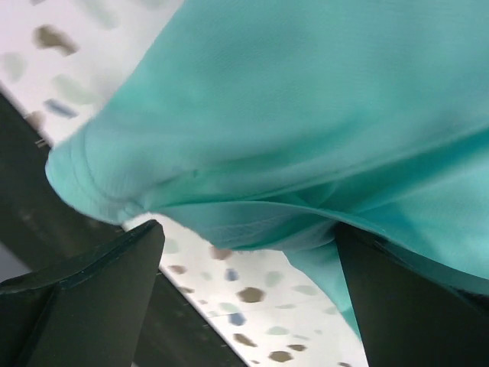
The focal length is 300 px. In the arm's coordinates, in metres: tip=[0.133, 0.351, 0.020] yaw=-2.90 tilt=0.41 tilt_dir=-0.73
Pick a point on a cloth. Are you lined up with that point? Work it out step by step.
Cloth: at (272, 121)
Where the gripper would land: (247, 224)
Offset right in the picture ≈ 0.010 m
Offset up in the picture ≈ 0.052 m
Picture right, in the arm's axes = (cos(yaw), sin(yaw)) = (cos(-2.90), sin(-2.90)) = (-0.971, -0.239)
Picture up, in the arm's axes = (-sin(yaw), cos(yaw)) = (0.239, -0.971)
Move = offset right × picture right + offset up × picture up = 0.010 × (-0.971, -0.239) + 0.052 × (0.239, -0.971) = (0.003, -0.053) m
New position = tip + move = (0.133, 0.351) + (0.003, -0.053) = (0.136, 0.298) m
Length of the move = √(0.003² + (-0.053)²) = 0.053 m
Lined up (within 0.02 m)? 0.053 ≥ 0.02, so no
